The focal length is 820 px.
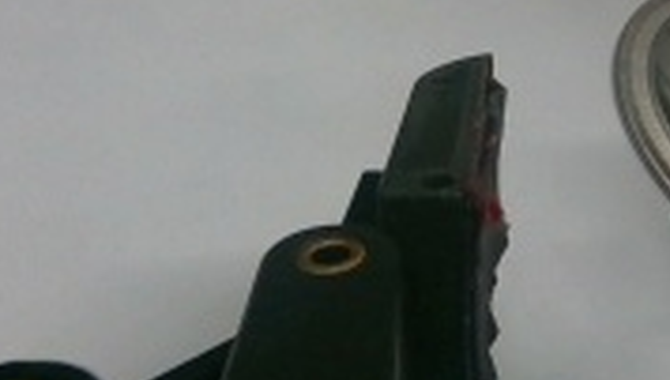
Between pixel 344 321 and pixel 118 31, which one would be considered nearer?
pixel 344 321

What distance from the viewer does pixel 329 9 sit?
21.5cm

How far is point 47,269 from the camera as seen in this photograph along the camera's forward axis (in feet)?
0.515

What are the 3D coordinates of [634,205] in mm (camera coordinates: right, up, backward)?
(66, -4, -173)

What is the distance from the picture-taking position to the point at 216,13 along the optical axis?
8.30 inches

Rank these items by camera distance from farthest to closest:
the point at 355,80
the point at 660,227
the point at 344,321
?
the point at 355,80
the point at 660,227
the point at 344,321

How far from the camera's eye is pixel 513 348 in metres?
0.148

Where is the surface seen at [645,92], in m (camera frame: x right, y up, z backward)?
(0.077, 0.024, -0.193)

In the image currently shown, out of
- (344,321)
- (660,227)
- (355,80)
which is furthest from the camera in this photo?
(355,80)

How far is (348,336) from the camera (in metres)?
0.063

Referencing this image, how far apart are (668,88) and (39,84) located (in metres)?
0.145

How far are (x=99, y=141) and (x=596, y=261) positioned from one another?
0.103 m

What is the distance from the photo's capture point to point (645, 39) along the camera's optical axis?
0.208 meters

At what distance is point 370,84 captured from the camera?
0.196 m

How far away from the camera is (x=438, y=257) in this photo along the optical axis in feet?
0.243

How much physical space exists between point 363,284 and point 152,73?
0.447 ft

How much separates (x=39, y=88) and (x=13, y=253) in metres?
0.044

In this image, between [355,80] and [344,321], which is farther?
[355,80]

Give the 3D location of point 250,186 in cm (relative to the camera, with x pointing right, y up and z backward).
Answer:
(-1.6, 0.1, -17.2)

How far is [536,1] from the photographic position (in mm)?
225

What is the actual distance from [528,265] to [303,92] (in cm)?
6.7
